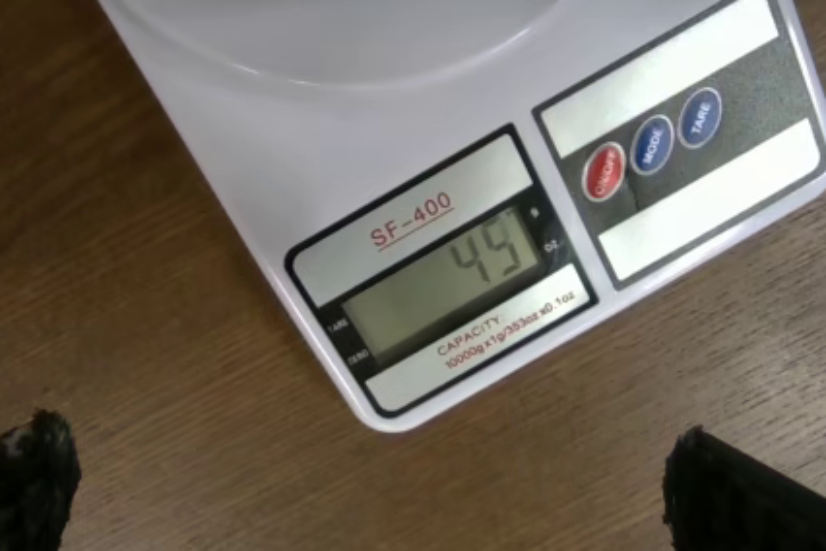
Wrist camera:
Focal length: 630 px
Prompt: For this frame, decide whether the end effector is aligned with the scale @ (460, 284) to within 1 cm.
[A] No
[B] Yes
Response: A

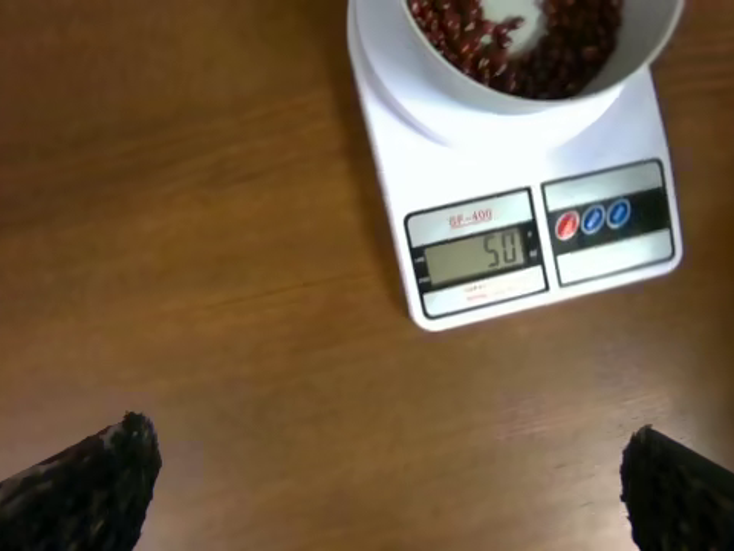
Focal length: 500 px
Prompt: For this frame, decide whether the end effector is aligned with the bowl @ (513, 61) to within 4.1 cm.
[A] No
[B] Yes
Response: A

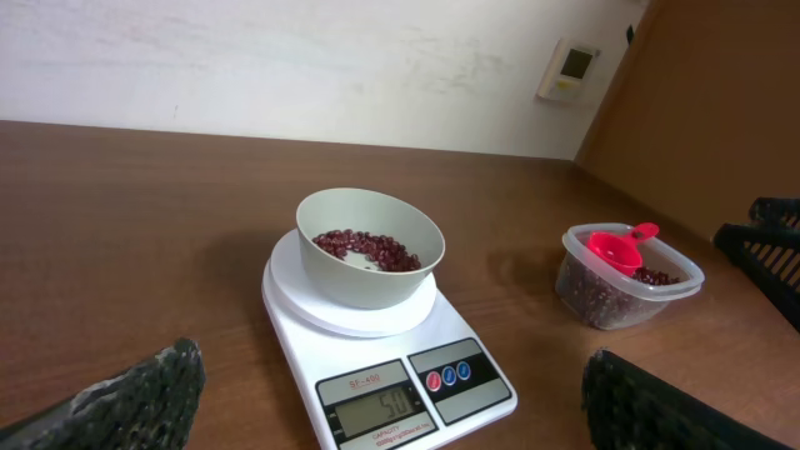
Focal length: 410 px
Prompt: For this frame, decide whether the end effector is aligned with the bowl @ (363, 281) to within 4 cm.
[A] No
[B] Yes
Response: A

